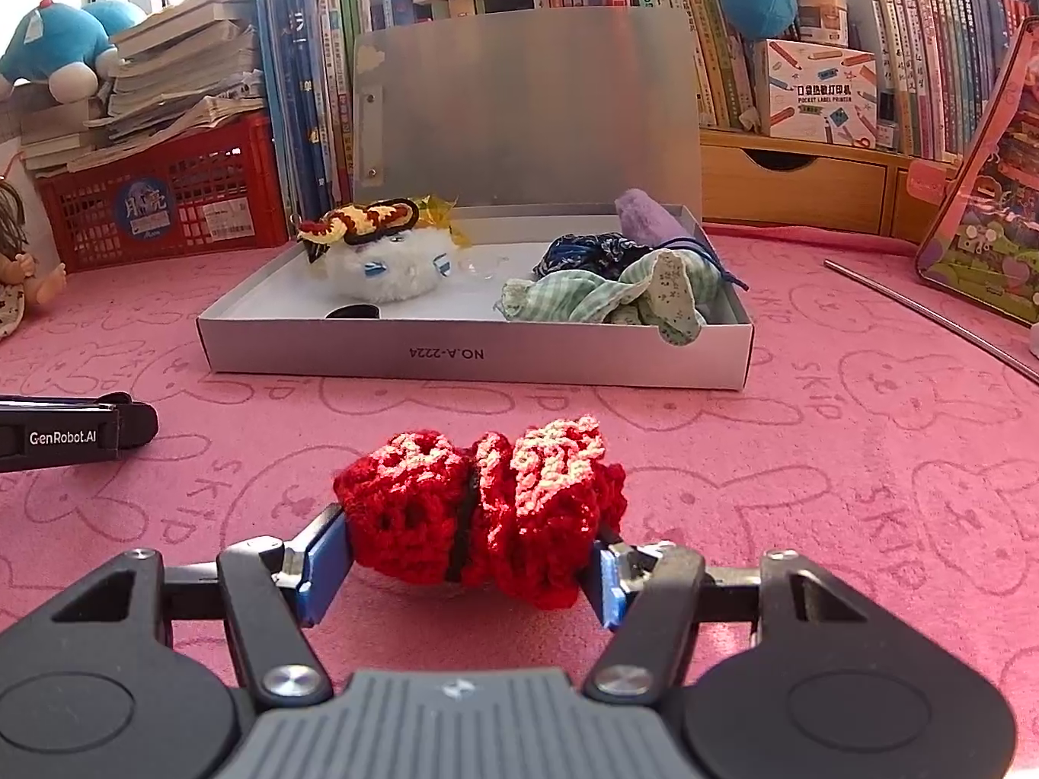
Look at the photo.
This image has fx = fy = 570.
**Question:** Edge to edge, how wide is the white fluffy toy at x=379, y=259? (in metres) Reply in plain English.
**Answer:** In reality, the white fluffy toy at x=379, y=259 is 0.090 metres wide.

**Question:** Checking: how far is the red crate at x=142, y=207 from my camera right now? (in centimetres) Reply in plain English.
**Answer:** In this image, the depth of the red crate at x=142, y=207 is roughly 56.7 centimetres.

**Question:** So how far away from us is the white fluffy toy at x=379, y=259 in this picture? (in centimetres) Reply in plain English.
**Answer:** The white fluffy toy at x=379, y=259 has a depth from the camera of 35.7 centimetres.

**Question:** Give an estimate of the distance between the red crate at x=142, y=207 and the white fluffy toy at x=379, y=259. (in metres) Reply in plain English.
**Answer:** The estimated distance from the white fluffy toy at x=379, y=259 to the red crate at x=142, y=207 is 0.402 metres.

